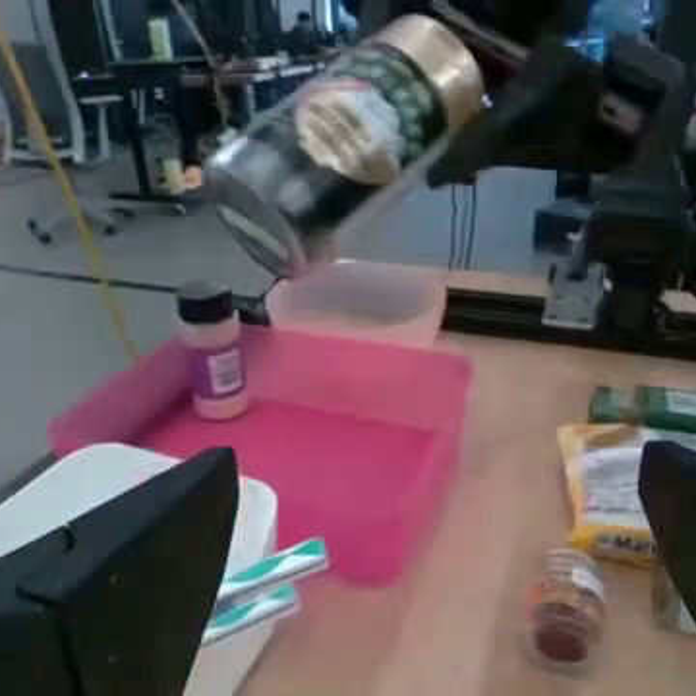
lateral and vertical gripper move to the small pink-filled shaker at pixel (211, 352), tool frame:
left: 14.3 cm; down: 11.5 cm
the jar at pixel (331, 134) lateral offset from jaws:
left: 2.7 cm
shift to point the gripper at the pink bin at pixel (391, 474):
left: 0.0 cm; down: 18.6 cm
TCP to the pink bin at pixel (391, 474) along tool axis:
30.7 cm
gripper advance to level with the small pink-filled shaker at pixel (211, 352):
37.4 cm
